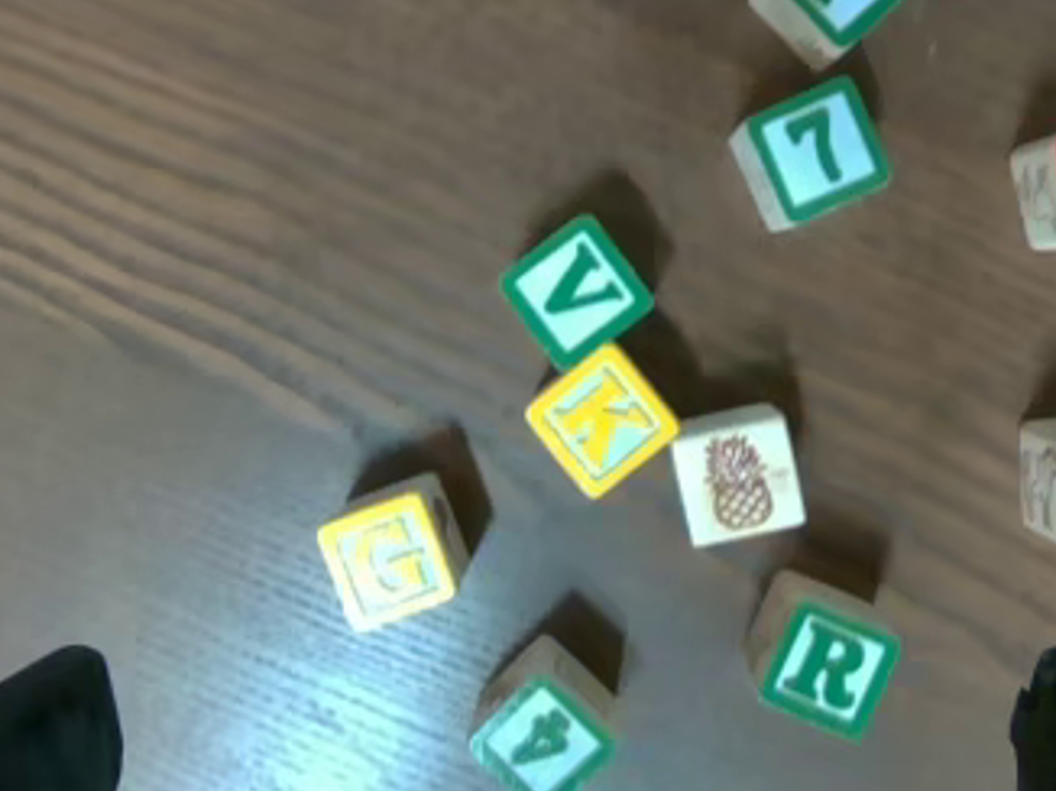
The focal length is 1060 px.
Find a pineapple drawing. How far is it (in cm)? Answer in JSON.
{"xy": [740, 497], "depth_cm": 27.4}
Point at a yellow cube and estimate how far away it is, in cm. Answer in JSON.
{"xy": [604, 423], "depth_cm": 27.4}
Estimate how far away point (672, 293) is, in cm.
30.2
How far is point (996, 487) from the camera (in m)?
0.302
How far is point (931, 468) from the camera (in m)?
0.302
